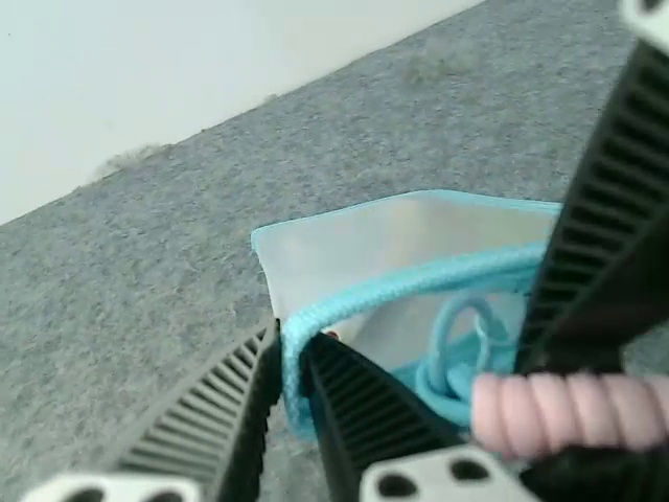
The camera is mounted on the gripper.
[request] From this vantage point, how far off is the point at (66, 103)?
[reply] 34.7 centimetres
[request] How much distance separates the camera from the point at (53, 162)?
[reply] 36.5 centimetres
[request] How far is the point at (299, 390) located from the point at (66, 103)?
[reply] 32.9 centimetres
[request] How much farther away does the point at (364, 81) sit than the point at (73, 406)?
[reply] 14.1 centimetres
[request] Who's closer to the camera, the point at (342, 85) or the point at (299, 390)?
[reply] the point at (299, 390)
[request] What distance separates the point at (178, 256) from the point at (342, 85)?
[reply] 20.0 centimetres
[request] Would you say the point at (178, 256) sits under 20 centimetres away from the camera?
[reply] no
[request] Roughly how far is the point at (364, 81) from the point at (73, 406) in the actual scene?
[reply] 31.1 centimetres
